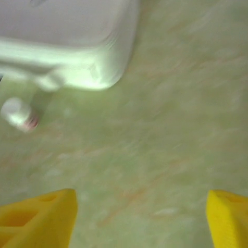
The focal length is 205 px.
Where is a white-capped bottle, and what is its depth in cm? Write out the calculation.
Location: (19, 114)
Edges: (4, 103), (35, 126)
Apparent size = sqrt((35 - 4)^2 + (126 - 103)^2) = 39 px
Actual size ≈ 5.4 cm
Depth = focal length * actual size / apparent size = 205 * 5.4 / 39 = 28.4 cm
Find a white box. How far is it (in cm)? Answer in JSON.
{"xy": [66, 39], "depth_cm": 25.6}
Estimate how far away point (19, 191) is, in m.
0.272
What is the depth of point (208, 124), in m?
0.307
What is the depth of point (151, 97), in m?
0.327
